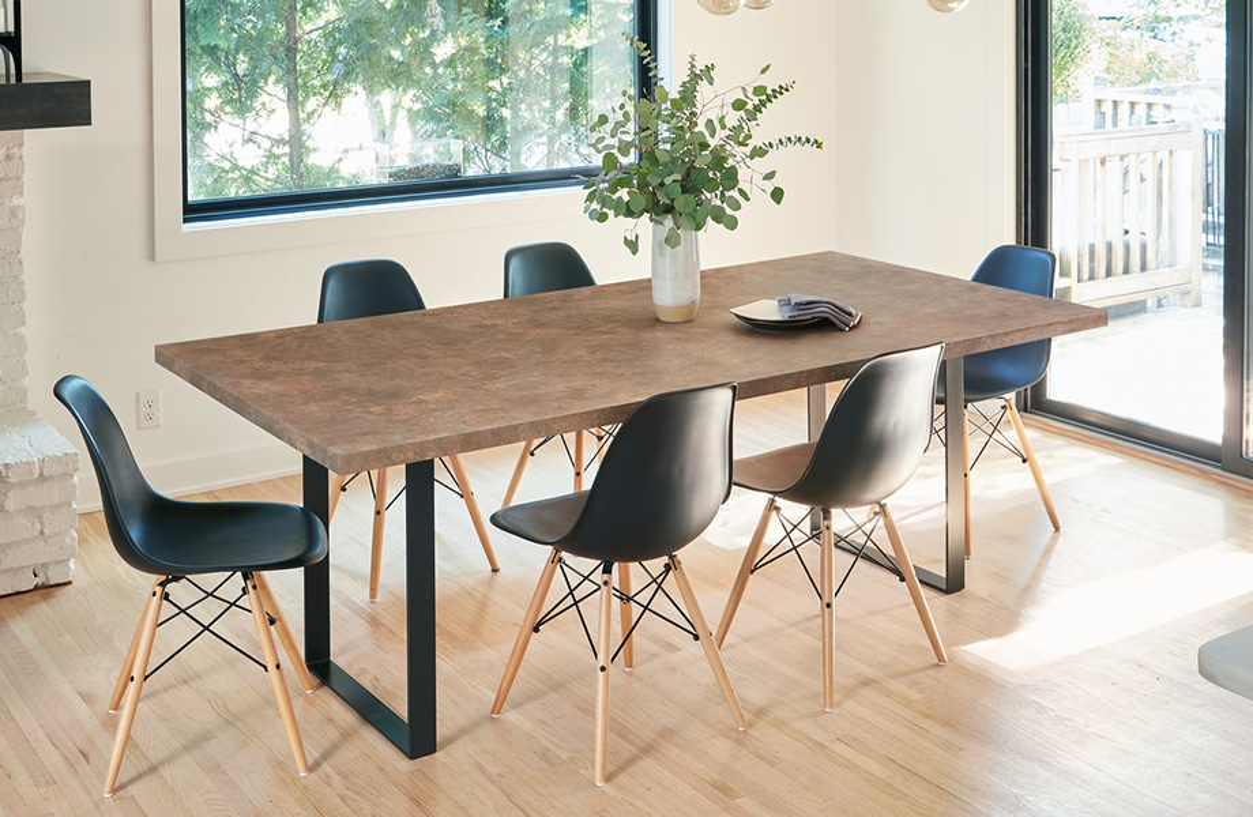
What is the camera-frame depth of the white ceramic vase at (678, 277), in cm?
367.2
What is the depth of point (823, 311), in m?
3.627
